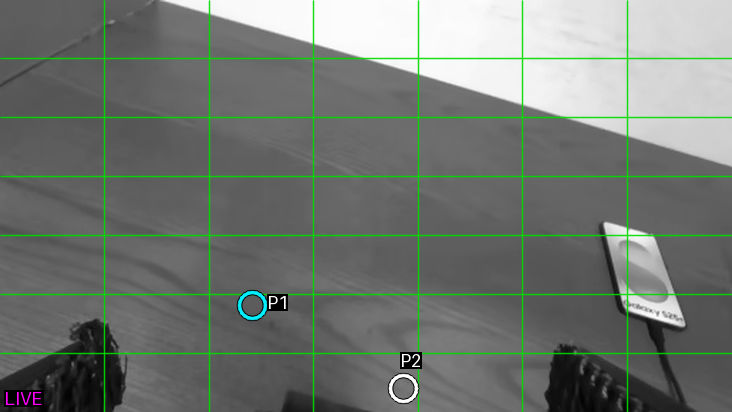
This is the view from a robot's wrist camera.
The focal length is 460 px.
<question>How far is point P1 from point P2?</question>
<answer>16.1 cm</answer>
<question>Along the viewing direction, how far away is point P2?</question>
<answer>42.1 cm</answer>
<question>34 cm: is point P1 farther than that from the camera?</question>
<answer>yes</answer>
